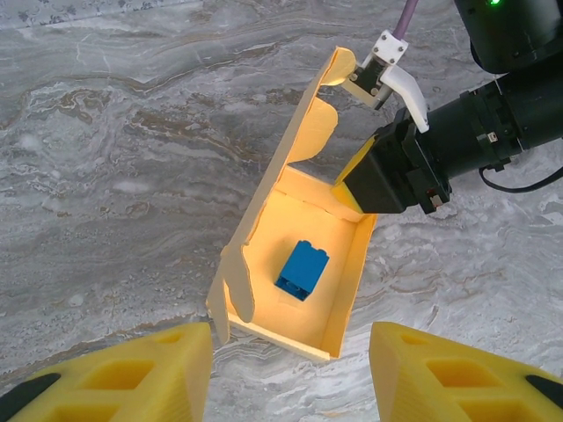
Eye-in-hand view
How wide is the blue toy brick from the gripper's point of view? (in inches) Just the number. 1.2
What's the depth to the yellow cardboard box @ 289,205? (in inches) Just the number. 14.1
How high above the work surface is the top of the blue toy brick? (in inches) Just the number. 1.4
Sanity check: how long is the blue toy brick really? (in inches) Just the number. 1.8
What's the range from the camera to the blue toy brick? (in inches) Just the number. 11.7
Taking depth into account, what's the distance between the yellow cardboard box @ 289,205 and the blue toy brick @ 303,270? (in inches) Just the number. 3.3
